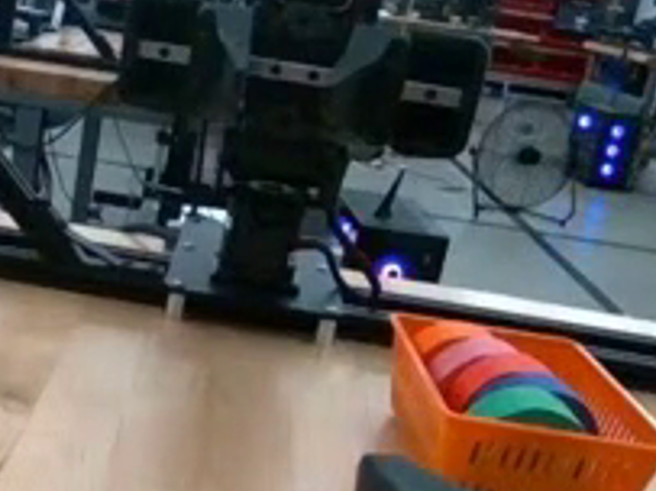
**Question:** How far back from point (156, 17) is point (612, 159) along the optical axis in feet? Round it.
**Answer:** The camera's distance to point (612, 159) is greater than its distance to point (156, 17) by 14 feet.

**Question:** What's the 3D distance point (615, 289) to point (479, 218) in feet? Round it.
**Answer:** The distance separating point (615, 289) and point (479, 218) is roughly 2 feet.

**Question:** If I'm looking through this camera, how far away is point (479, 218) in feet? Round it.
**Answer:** The camera is separated from point (479, 218) by 14 feet.

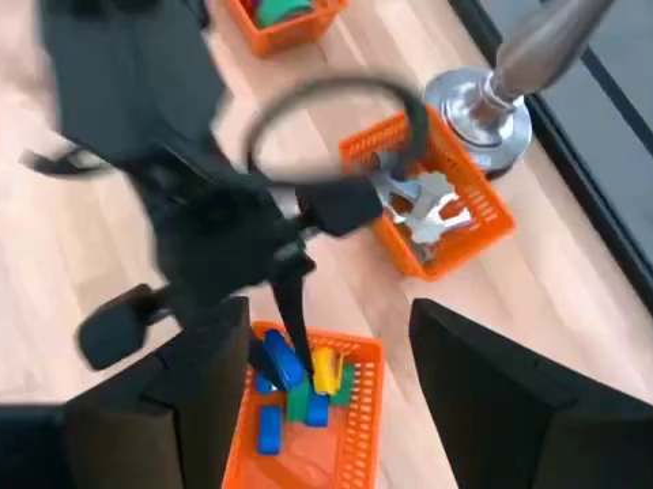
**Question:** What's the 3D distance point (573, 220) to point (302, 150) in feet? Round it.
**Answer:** The distance separating point (573, 220) and point (302, 150) is roughly 1 foot.

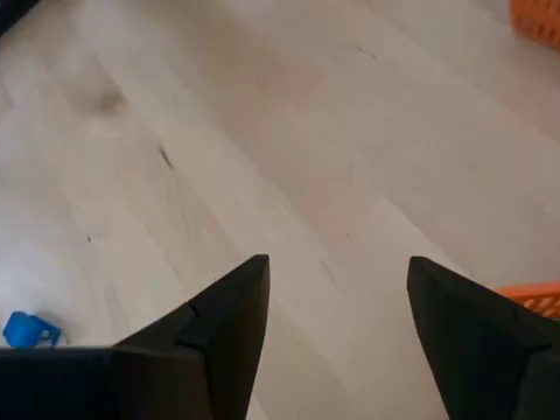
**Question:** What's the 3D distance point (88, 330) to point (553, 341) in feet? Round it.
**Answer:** The distance separating point (88, 330) and point (553, 341) is roughly 1 foot.

